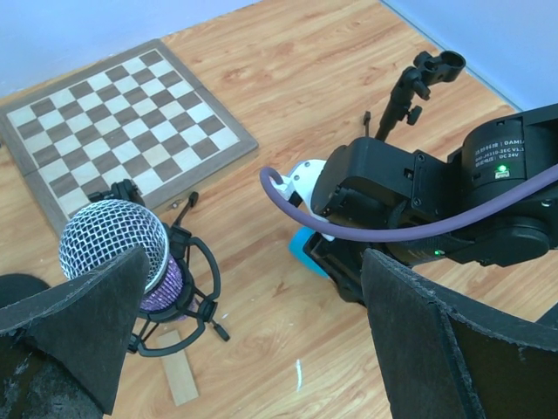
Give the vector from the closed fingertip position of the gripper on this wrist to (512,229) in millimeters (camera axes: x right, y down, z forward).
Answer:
(143, -8, 72)

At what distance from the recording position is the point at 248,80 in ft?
2.084

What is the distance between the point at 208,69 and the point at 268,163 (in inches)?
8.62

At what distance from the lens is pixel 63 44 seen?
575 mm

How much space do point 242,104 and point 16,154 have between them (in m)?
0.338

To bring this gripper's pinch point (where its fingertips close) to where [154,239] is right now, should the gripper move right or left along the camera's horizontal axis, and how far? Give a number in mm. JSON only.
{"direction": "left", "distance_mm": 49}

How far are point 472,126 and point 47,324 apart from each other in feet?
2.215

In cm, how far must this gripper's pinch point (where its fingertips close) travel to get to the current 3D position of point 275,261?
33.7

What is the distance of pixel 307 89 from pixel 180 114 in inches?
8.63

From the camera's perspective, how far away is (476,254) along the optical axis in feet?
0.830

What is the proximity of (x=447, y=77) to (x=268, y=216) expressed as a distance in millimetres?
264

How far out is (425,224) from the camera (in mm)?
267

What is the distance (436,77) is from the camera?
15.62 inches

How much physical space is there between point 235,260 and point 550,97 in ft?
2.035

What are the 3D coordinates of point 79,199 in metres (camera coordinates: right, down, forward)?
(-0.259, -0.013, 0.473)

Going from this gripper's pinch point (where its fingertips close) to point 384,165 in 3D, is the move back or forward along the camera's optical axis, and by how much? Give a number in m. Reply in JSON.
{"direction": "forward", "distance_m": 0.110}

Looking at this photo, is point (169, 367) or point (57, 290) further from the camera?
point (169, 367)

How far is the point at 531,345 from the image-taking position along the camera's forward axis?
0.208 feet

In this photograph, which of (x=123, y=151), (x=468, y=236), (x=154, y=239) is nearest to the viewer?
(x=154, y=239)

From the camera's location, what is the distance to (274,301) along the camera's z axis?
458 mm

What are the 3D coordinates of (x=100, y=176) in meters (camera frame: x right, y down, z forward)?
(-0.240, -0.044, 0.491)

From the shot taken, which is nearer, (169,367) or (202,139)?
(169,367)

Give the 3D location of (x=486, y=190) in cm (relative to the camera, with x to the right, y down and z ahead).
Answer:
(12.2, -1.1, 22.9)

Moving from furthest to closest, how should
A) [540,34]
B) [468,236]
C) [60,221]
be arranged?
[540,34] → [60,221] → [468,236]

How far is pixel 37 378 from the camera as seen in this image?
72mm

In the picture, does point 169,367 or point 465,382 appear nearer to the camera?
point 465,382

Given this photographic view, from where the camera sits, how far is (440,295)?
100mm
